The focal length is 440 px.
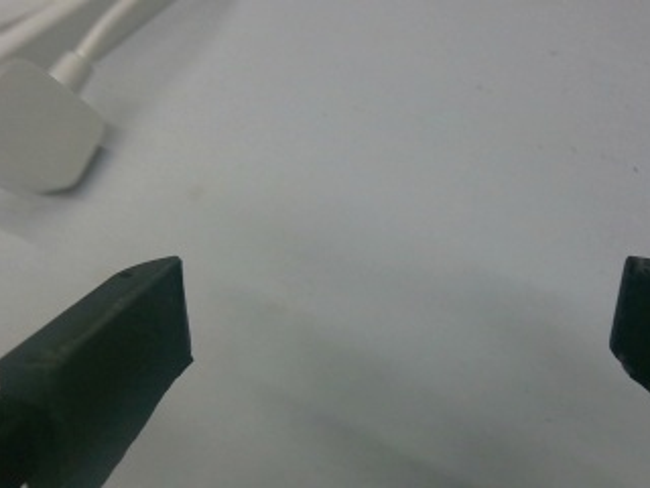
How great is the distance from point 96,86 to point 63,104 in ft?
0.159

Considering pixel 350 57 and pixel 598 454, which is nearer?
pixel 598 454

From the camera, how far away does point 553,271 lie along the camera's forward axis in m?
0.149

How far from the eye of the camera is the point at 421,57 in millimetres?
216

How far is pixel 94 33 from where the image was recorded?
0.596ft

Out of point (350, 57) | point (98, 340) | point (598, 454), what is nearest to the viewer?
point (98, 340)

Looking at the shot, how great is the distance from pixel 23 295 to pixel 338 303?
10.2 centimetres

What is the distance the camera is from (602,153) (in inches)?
7.05

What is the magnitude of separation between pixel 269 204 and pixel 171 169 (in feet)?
0.141

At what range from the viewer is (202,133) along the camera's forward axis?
0.189 metres

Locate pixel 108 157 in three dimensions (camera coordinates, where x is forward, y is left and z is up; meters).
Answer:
(0.182, 0.086, 0.034)

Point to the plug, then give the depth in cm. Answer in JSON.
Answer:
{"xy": [25, 127], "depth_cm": 15.4}

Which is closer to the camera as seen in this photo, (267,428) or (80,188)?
(267,428)

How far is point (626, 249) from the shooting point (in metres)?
0.153

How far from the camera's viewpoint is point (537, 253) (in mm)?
153

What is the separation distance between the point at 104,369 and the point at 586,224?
0.162 metres

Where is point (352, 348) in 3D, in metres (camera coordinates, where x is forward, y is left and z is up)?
(0.136, -0.009, -0.032)

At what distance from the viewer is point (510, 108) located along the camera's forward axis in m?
0.195
